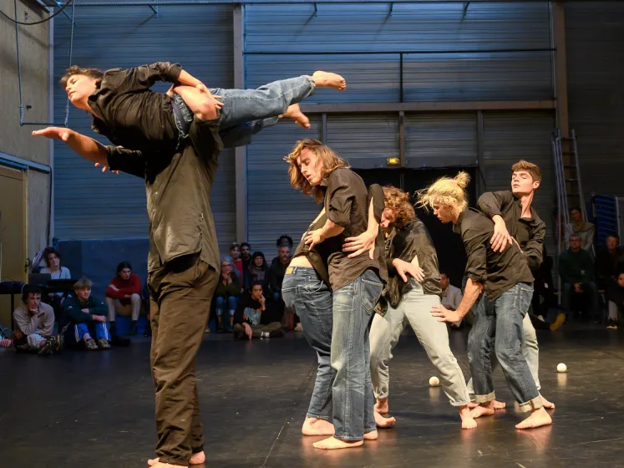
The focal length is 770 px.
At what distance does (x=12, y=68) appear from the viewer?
12906 millimetres

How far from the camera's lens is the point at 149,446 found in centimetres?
394

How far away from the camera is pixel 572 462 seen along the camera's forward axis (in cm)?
337

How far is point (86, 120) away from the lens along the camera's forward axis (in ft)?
47.0

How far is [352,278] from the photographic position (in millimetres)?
3648

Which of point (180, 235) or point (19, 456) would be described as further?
point (19, 456)

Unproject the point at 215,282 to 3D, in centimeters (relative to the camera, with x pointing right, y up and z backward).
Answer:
(-41, -21, -324)

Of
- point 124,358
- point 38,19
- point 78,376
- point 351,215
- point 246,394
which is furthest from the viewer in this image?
point 38,19

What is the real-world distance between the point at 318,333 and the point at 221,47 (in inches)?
452

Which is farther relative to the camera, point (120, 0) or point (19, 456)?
point (120, 0)

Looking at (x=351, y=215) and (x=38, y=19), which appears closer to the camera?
(x=351, y=215)

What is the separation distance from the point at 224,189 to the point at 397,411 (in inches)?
395

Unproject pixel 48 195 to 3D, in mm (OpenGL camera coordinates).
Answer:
(-4815, 709, -14136)

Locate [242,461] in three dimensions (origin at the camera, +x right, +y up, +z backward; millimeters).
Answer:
(-319, -1051, -3546)

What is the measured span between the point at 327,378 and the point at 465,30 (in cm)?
1186

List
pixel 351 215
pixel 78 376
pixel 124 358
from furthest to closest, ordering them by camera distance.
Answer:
1. pixel 124 358
2. pixel 78 376
3. pixel 351 215

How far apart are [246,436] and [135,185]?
35.7 ft

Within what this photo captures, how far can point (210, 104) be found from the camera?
9.73 feet

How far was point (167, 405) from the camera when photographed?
3136mm

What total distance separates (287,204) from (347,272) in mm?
10749

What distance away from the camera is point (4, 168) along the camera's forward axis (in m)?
12.5

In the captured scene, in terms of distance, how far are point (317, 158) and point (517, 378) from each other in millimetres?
1623

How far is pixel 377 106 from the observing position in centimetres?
1420
